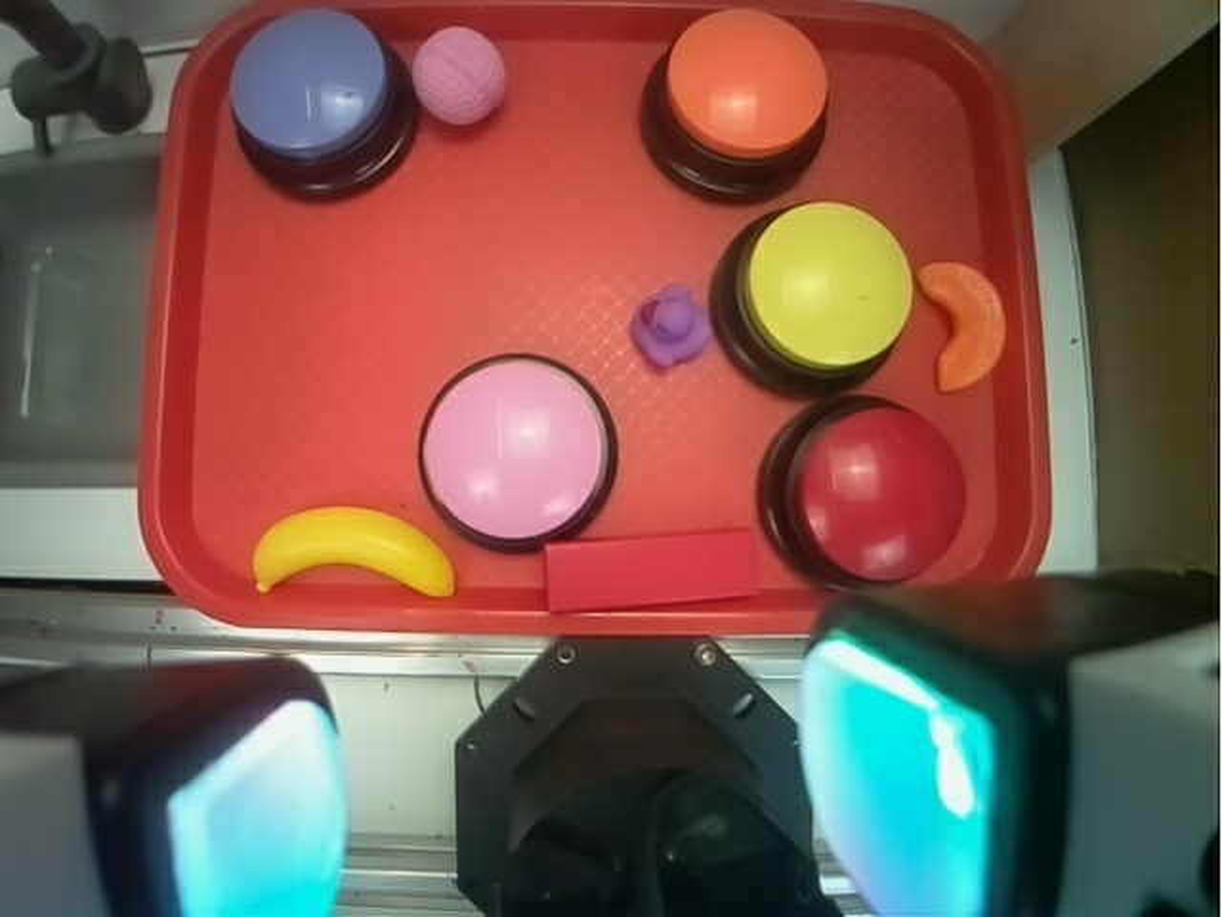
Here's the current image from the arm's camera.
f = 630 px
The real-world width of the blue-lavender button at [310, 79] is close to eight centimetres.
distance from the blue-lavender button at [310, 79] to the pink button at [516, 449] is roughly eighteen centimetres
